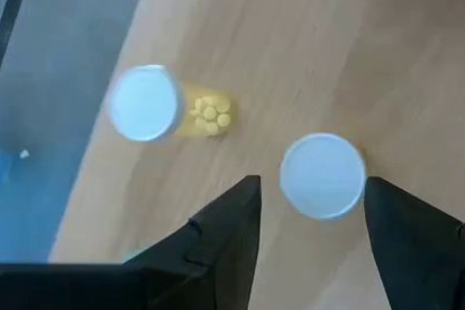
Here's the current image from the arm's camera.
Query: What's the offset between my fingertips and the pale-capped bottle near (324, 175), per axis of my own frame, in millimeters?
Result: right 1; up 4; forward 5
